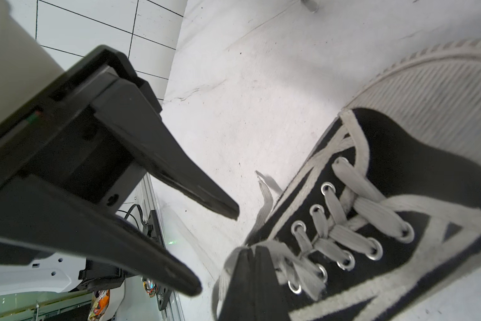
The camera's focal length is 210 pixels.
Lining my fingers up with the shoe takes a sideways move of 3.0 inches to the right.
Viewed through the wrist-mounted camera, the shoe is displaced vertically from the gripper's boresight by 1.3 inches up.
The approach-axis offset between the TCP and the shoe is 0.6 inches.
